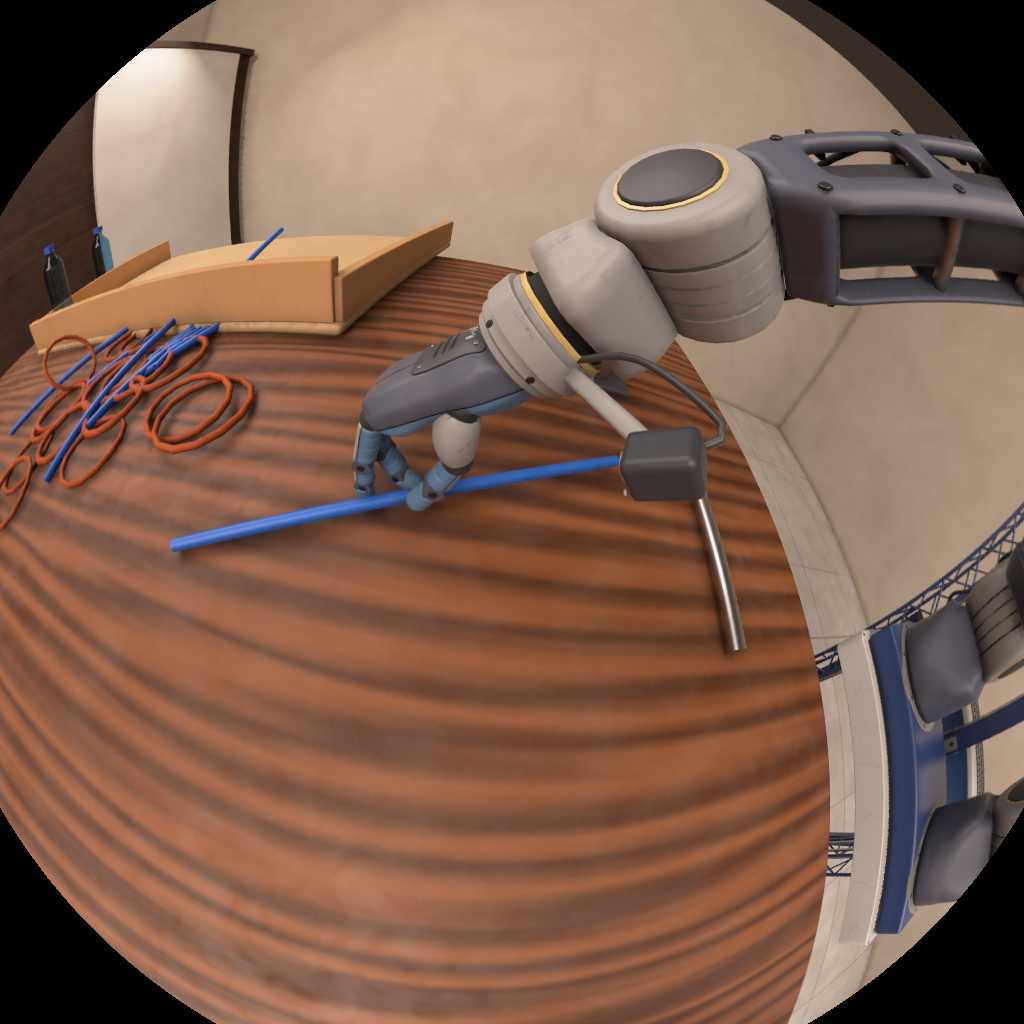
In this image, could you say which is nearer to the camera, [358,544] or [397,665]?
[397,665]

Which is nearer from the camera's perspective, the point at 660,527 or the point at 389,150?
the point at 660,527

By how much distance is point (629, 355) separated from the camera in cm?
11.9

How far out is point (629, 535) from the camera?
0.27m

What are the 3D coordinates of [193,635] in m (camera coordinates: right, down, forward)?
(-0.197, 0.076, 0.148)

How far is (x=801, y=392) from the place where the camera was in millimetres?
2032

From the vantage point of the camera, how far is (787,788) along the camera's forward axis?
15.4 cm

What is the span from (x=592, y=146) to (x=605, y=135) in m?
0.10

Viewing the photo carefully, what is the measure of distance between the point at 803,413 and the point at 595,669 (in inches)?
117.71

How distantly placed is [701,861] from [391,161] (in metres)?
2.49

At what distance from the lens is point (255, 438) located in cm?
24.9

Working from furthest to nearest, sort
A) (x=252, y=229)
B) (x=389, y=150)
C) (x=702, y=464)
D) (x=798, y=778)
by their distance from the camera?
(x=252, y=229), (x=389, y=150), (x=798, y=778), (x=702, y=464)

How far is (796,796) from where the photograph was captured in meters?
0.15

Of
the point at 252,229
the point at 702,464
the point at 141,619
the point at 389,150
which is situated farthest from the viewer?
the point at 252,229

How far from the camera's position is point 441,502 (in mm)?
251

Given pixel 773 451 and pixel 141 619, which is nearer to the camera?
pixel 141 619

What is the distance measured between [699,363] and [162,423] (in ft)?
8.60

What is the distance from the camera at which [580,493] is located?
0.939 feet

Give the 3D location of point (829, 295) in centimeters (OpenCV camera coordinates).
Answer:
(12.9, -8.8, 8.4)

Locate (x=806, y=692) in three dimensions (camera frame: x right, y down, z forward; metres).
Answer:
(0.258, 0.158, 0.208)

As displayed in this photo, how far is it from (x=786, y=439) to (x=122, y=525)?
330.0 cm

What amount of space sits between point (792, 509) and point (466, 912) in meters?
2.33

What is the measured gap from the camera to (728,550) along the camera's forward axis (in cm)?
28.6
